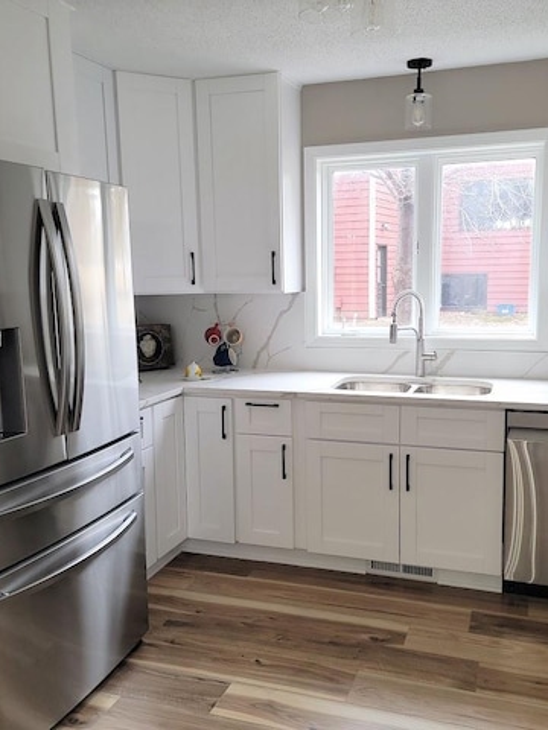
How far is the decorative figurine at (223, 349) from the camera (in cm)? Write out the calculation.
Edges: (218, 322), (218, 369)
Real span ≈ 26.5 cm
Span in pixels = 369 − 322 = 47 px
Focal length ≈ 650 px
Depth = focal length × real span ÷ span in pixels = 650 × 26.5 ÷ 47 = 366.5 cm
